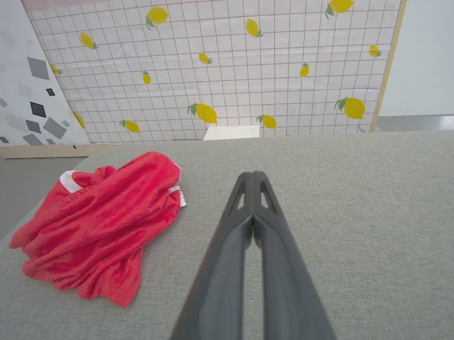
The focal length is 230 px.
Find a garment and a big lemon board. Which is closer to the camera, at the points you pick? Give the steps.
Garment: pixel (109, 208), depth ≈ 21.7 cm
Big lemon board: pixel (170, 69), depth ≈ 84.4 cm
Comparison: 21.7 < 84.4
Answer: garment
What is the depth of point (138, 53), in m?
0.815
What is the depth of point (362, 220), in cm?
26.0
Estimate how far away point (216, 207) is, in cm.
29.5
